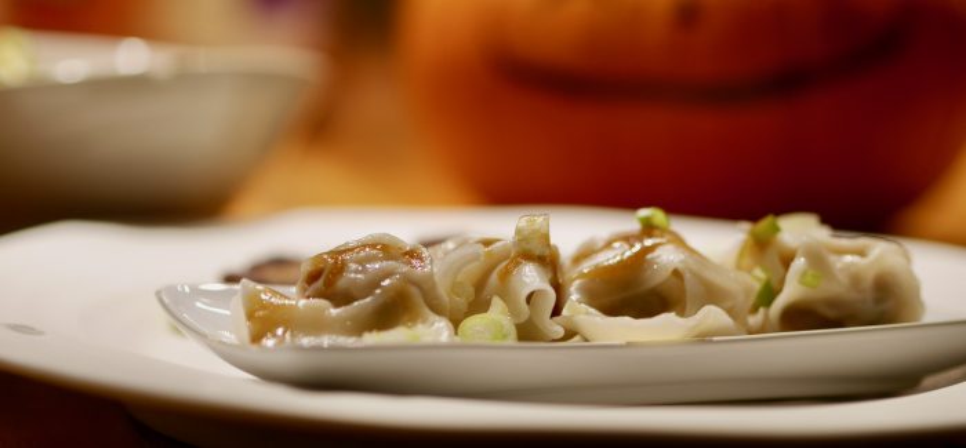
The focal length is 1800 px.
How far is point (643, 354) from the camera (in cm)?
36.2
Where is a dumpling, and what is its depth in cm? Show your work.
Pixel: (349, 298)
Edges: (236, 314), (435, 287)
Size in pixels = √((435 − 236)² + (314 − 287)²) = 201 px
True size ≈ 4.2 cm
Depth = focal length × true size ÷ size in pixels = 1800 × 4.2 ÷ 201 = 37.6 cm
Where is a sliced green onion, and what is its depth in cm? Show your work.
Pixel: (489, 326)
Edges: (457, 334), (512, 320)
Size in pixels = √((512 − 457)² + (334 − 320)²) = 57 px
True size ≈ 1.2 cm
Depth = focal length × true size ÷ size in pixels = 1800 × 1.2 ÷ 57 = 37.9 cm
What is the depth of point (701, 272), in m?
0.420
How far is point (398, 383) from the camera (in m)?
0.351
